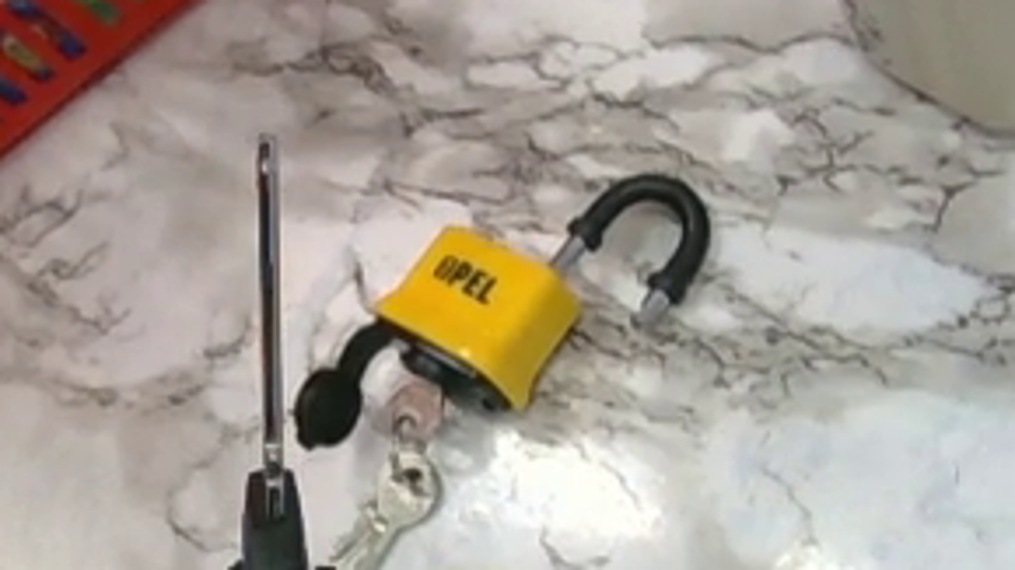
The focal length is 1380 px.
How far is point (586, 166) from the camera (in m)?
0.392
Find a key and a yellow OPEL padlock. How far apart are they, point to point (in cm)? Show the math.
Key: pixel (407, 491), depth ≈ 38.5 cm
Yellow OPEL padlock: pixel (477, 316), depth ≈ 36.1 cm
Difference across the image ≈ 5.0 cm
Depth difference = 38.5 - 36.1 = 2.4 cm
Straight-line distance = √(difference across the image² + depth difference²) = √(5.0² + 2.4²) = 5.5 cm
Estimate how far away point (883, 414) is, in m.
0.328
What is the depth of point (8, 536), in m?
0.462
